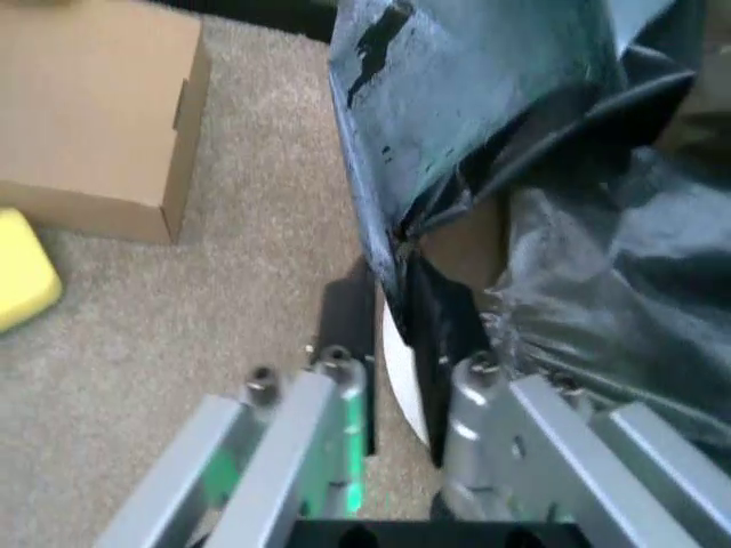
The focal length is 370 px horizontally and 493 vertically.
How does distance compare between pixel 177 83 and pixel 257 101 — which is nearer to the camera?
pixel 177 83

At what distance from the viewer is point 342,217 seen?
1.439 feet

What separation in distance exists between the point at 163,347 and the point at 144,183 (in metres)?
0.115

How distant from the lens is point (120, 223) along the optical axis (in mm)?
340

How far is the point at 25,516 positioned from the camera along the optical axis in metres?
0.288

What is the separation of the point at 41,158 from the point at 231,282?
0.566 ft

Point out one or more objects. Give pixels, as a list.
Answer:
- bag [514, 206]

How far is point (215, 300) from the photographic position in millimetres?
373

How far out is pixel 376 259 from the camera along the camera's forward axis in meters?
0.128

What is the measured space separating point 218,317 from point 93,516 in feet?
0.510

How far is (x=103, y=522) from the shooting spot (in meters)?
0.301

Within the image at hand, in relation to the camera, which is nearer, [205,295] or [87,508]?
[87,508]

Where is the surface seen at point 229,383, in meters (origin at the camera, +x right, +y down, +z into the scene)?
(-0.131, 0.076, 0.354)

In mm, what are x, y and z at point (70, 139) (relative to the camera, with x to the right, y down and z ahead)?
(-257, -90, 319)

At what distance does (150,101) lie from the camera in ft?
1.156

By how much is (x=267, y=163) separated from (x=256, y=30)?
0.157m

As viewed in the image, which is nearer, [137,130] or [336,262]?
[137,130]

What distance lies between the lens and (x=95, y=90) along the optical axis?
0.339 metres
